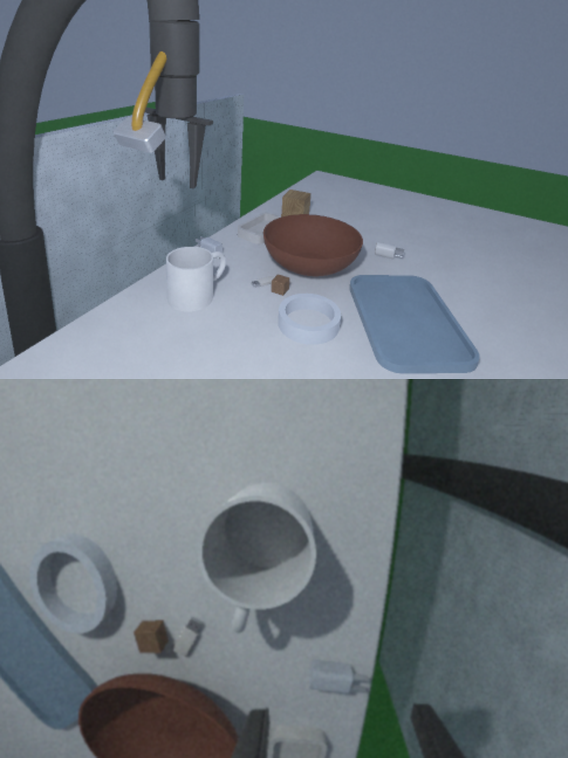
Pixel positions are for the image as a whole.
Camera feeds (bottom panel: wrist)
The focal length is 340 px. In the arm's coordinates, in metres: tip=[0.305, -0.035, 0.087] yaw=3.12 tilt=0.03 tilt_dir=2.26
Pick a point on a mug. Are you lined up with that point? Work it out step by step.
Mug: pixel (258, 549)
Going straight down, the gripper lands at: (316, 555)
Offset right in the picture ≈ -0.048 m
Offset up in the picture ≈ 0.009 m
Picture right, in the arm's axes = (cos(yaw), sin(yaw)) = (cos(3.12), sin(3.12)) = (-1.000, 0.022)
Picture up, in the arm's axes = (-sin(yaw), cos(yaw)) = (-0.022, -1.000)
Move = offset right · picture right + offset up · picture up = -0.048 · (-1.000, 0.022) + 0.009 · (-0.022, -1.000) = (0.048, -0.010) m
Goal = tip + move = (0.305, -0.035) + (0.048, -0.010) = (0.353, -0.045) m
Length of the move = √(0.048² + (-0.010)²) = 0.049 m
Lined up (within 0.02 m)? 0.049 ≥ 0.02, so no
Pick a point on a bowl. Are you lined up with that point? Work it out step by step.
Bowl: pixel (158, 736)
Going straight down, the gripper lands at: (316, 555)
Offset right in the picture ≈ -0.198 m
Offset up in the picture ≈ -0.219 m
Picture right, in the arm's axes = (cos(yaw), sin(yaw)) = (cos(3.12), sin(3.12)) = (-1.000, 0.022)
Picture up, in the arm's axes = (-sin(yaw), cos(yaw)) = (-0.022, -1.000)
Move = offset right · picture right + offset up · picture up = -0.198 · (-1.000, 0.022) + (-0.219) · (-0.022, -1.000) = (0.203, 0.215) m
Goal = tip + move = (0.305, -0.035) + (0.203, 0.215) = (0.508, 0.180) m
Length of the move = √(0.203² + 0.215²) = 0.296 m
Lined up (within 0.02 m)? 0.296 ≥ 0.02, so no
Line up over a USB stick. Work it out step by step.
USB stick: pixel (188, 636)
Going straight down, the gripper lands at: (316, 555)
Offset right in the picture ≈ -0.122 m
Offset up in the picture ≈ -0.072 m
Picture right, in the arm's axes = (cos(yaw), sin(yaw)) = (cos(3.12), sin(3.12)) = (-1.000, 0.022)
Picture up, in the arm's axes = (-sin(yaw), cos(yaw)) = (-0.022, -1.000)
Move = offset right · picture right + offset up · picture up = -0.122 · (-1.000, 0.022) + (-0.072) · (-0.022, -1.000) = (0.124, 0.069) m
Goal = tip + move = (0.305, -0.035) + (0.124, 0.069) = (0.429, 0.034) m
Length of the move = √(0.124² + 0.069²) = 0.142 m
Lined up before the move (within 0.02 m)? 0.142 ≥ 0.02, so no
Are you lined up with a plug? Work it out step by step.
Plug: pixel (333, 677)
Going straight down, the gripper lands at: (316, 555)
Offset right in the picture ≈ 0.014 m
Offset up in the picture ≈ -0.110 m
Picture right, in the arm's axes = (cos(yaw), sin(yaw)) = (cos(3.12), sin(3.12)) = (-1.000, 0.022)
Picture up, in the arm's axes = (-sin(yaw), cos(yaw)) = (-0.022, -1.000)
Move = offset right · picture right + offset up · picture up = 0.014 · (-1.000, 0.022) + (-0.110) · (-0.022, -1.000) = (-0.012, 0.110) m
Goal = tip + move = (0.305, -0.035) + (-0.012, 0.110) = (0.293, 0.075) m
Length of the move = √((-0.012)² + 0.110²) = 0.111 m
Lined up (within 0.02 m)? 0.111 ≥ 0.02, so no
